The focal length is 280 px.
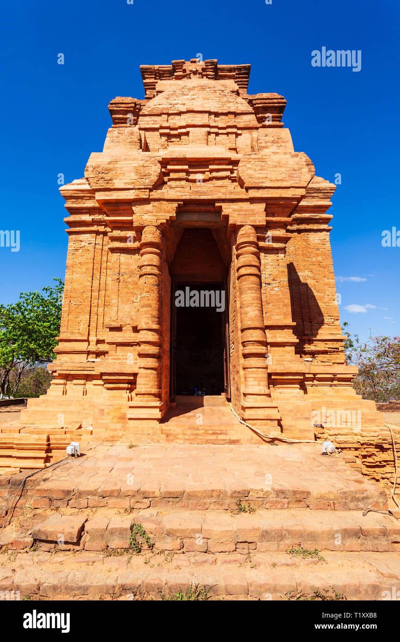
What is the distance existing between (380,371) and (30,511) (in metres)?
23.9

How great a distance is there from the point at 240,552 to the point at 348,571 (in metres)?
1.21

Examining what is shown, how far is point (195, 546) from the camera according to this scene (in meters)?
3.44

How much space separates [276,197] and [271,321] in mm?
3669

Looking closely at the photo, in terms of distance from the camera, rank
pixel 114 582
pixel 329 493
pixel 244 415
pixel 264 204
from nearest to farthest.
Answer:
pixel 114 582, pixel 329 493, pixel 244 415, pixel 264 204

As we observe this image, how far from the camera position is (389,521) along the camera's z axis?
375 cm

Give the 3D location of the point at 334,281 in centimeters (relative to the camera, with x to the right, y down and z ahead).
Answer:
(547, -159, 1152)

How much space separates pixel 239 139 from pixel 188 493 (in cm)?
1188

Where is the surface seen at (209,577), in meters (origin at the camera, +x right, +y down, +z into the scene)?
(0.11, 2.80, 3.09)

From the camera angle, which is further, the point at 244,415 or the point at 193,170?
the point at 193,170

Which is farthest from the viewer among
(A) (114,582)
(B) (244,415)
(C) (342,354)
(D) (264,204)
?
(C) (342,354)

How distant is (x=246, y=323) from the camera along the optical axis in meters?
7.59

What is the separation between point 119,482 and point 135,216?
6886mm

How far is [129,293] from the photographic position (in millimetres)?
8375

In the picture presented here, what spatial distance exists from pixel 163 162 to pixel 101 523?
8.89 metres

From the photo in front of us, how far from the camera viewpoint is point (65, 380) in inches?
399

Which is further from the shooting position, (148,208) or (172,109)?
(172,109)

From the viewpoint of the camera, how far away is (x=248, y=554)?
11.2 feet

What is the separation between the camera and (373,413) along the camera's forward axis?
8117 millimetres

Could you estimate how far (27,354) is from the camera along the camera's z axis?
20.0 m

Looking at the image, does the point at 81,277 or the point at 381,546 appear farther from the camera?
the point at 81,277

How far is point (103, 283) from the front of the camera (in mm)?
11383
